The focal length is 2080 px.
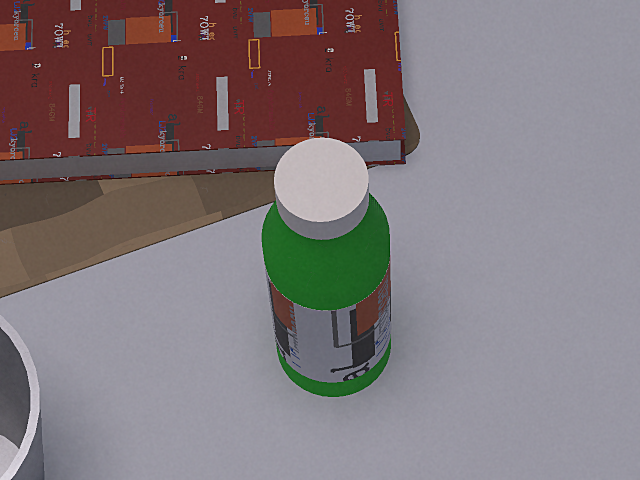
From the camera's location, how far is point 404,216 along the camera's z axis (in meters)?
0.802

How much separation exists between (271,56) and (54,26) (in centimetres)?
8.7

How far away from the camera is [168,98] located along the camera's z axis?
31.59 inches

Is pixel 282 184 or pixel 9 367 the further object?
pixel 9 367

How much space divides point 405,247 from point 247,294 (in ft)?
0.207

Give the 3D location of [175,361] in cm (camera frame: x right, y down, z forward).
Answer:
(-5.4, 4.6, 77.9)

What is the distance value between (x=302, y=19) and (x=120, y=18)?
0.072 meters

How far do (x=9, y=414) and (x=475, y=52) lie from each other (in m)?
0.238

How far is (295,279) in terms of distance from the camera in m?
0.684

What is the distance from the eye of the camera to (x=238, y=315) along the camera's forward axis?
2.579 ft

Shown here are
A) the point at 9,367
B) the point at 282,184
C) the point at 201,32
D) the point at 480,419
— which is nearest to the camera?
the point at 282,184

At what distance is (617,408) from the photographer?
0.765 metres

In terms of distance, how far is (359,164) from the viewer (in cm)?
65.9

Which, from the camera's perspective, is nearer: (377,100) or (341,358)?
(341,358)

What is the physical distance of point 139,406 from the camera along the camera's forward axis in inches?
30.39

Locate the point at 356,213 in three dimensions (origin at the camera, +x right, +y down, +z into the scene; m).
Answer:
(0.012, -0.008, 0.657)

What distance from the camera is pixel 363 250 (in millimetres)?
678
